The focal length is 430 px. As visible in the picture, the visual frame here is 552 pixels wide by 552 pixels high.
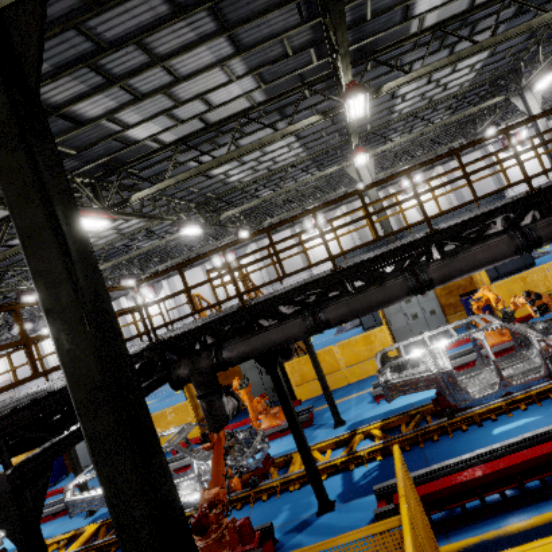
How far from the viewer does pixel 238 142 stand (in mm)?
14053

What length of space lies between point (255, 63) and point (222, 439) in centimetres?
803

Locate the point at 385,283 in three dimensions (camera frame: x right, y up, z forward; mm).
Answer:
(2039, -100, 7804)

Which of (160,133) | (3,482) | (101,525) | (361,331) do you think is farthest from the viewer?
(361,331)

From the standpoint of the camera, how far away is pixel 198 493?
452 inches

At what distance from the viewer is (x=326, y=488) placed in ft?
31.8

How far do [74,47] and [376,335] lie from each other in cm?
1271

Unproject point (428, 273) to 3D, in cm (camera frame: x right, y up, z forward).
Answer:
(276, 6, 755)

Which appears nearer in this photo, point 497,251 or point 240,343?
point 497,251

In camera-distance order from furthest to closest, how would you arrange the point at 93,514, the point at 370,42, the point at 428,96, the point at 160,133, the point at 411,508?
the point at 428,96, the point at 93,514, the point at 160,133, the point at 370,42, the point at 411,508

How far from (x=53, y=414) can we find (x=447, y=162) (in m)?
30.7

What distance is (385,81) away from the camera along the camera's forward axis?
1321cm

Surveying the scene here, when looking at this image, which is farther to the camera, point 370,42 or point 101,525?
point 101,525

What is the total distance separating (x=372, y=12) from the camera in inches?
346

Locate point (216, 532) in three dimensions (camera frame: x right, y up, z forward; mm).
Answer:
(-980, -4404, 8295)

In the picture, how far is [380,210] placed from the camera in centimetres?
816

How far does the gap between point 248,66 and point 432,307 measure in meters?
11.4

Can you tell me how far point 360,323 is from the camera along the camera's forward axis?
1038 inches

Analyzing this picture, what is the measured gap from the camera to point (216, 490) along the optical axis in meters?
8.64

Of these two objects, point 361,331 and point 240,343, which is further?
point 361,331

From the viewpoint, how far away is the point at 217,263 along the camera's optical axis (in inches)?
1389

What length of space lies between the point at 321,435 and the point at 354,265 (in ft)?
20.5

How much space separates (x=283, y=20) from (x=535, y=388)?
9.29 metres
